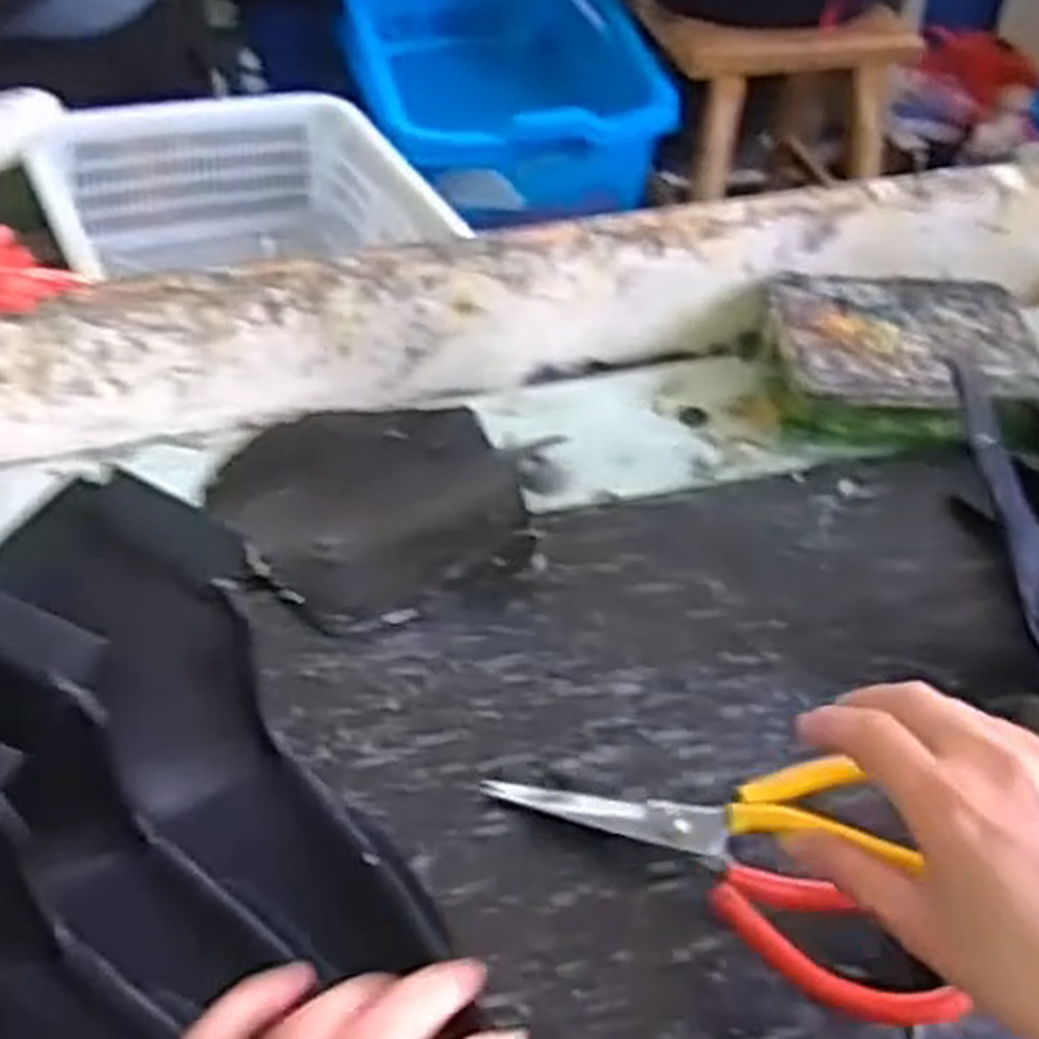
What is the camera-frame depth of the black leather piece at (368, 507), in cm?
62.6
